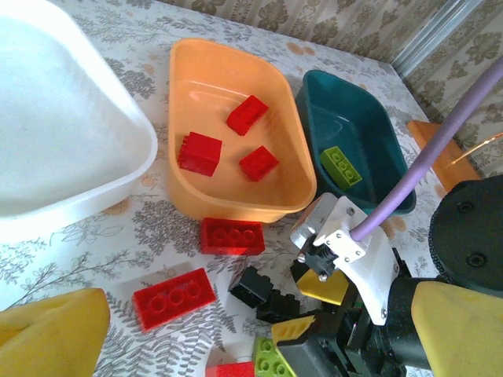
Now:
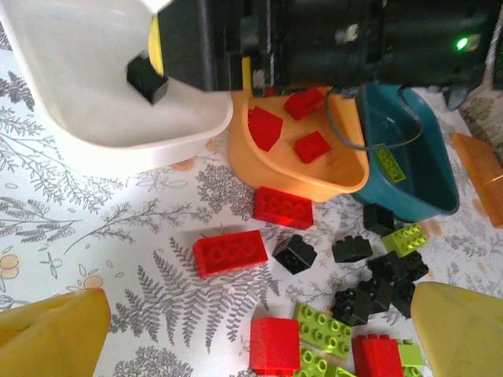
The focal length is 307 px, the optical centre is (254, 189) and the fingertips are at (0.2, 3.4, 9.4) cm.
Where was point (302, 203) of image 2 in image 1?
[251, 228]
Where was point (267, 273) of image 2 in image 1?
[220, 310]
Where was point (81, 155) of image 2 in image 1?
out of view
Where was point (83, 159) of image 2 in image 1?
out of view
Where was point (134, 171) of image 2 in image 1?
[57, 227]
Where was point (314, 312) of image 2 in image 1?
[273, 345]
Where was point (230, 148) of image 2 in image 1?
[167, 181]
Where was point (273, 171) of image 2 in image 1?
[209, 204]
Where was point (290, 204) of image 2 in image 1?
[237, 232]
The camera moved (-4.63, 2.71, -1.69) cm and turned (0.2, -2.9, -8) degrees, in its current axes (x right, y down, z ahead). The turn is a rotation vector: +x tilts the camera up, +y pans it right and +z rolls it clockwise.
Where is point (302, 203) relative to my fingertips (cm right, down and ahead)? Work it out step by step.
Match in image 1: (251, 228)
Lens distortion: small
Without the rotation = (251, 228) rotated by (-0.2, 2.9, 8) degrees = (261, 229)
Disparity in x = 261 − 302 = -41 px
Pixels from centre = 261 − 254 = 7 px
Depth = (focal length × move right − pixels from centre × move ahead) / disparity = (307 × (-4.63) − 7 × (-1.69)) / (-41) = (-1421.41 − (-11.83)) / (-41) = -1409.58 / (-41) = 34.4 cm
Right of the camera = (x − centre x) × depth / focal length = (302 − 254) × 34.4 / 307 = 5.4 cm
Down from the camera = (y − centre y) × depth / focal length = (203 − 189) × 34.4 / 307 = 1.6 cm
Offset = (right, down, depth) − fingertips = (5.4, 1.6, 34.4) − (0.2, 3.4, 9.4) = (5.2, -1.8, 25.0) cm
Would closing now pinch that exact spot? no
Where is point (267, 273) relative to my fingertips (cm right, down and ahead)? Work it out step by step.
Match in image 1: (220, 310)
Lens distortion: small
Without the rotation = (220, 310) rotated by (-0.2, 2.9, 8) degrees = (219, 306)
Disparity in x = 219 − 267 = -48 px
Pixels from centre = 219 − 254 = -35 px
Depth = (focal length × move right − pixels from centre × move ahead) / disparity = (307 × (-4.63) − (-35) × (-1.69)) / (-48) = (-1421.41 − 59.15) / (-48) = -1480.56 / (-48) = 30.8 cm
Right of the camera = (x − centre x) × depth / focal length = (267 − 254) × 30.8 / 307 = 1.3 cm
Down from the camera = (y − centre y) × depth / focal length = (273 − 189) × 30.8 / 307 = 8.4 cm
Offset = (right, down, depth) − fingertips = (1.3, 8.4, 30.8) − (0.2, 3.4, 9.4) = (1.1, 5.0, 21.4) cm
Would closing now pinch that exact spot? no
